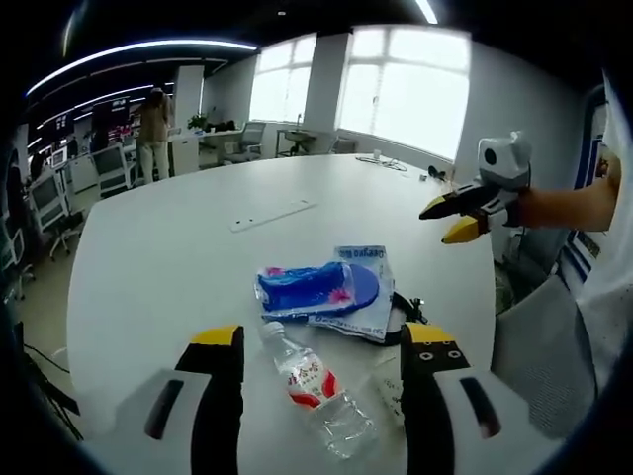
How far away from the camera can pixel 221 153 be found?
3.089m

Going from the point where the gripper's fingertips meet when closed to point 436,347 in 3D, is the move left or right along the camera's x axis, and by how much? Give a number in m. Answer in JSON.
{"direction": "right", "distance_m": 0.057}

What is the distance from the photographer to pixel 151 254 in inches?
12.97

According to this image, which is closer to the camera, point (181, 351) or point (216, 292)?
point (181, 351)

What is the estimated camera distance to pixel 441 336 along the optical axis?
8.6 cm

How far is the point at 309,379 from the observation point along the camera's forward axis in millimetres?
158

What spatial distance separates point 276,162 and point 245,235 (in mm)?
750

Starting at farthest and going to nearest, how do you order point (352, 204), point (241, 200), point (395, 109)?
point (395, 109)
point (352, 204)
point (241, 200)

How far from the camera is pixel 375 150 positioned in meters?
1.787

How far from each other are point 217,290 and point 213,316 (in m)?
0.053

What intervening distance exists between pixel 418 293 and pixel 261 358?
297 mm

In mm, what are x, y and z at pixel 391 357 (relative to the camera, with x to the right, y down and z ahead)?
(94, 167, 238)

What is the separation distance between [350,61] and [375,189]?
105.21 inches

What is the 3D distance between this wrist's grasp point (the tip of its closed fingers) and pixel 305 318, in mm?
155

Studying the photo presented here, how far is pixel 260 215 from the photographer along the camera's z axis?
535mm

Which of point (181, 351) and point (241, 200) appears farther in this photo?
point (241, 200)

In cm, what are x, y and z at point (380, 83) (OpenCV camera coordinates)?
(76.5, -199.5, 212.8)

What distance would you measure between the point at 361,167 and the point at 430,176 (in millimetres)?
715

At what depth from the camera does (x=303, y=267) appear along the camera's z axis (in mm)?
382

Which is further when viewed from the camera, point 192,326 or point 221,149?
point 221,149

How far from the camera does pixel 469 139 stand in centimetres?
169.7

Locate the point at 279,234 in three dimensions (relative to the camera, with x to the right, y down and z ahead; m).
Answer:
(-0.097, -0.003, 0.469)

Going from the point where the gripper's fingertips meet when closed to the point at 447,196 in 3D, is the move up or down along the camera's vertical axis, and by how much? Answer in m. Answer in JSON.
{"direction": "up", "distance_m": 0.108}

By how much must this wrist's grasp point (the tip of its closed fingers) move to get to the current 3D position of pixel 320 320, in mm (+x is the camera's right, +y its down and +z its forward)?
(1, 59, 129)

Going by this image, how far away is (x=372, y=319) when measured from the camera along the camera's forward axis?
0.268 metres

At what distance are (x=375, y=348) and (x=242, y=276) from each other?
243 millimetres

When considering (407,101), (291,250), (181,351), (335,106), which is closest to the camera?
(181,351)
